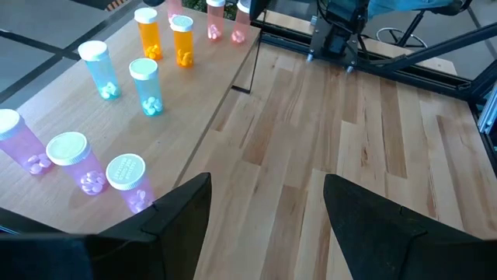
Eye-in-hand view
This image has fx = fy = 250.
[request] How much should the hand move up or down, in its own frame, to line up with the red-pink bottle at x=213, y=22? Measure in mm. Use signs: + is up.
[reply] 97
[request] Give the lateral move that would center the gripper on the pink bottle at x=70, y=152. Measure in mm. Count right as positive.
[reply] -141
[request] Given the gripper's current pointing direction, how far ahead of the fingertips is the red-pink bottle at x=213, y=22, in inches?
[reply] 12.9
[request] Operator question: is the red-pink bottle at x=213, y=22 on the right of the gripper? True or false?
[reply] false
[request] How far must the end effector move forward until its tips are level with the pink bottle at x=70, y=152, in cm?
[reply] 7.1
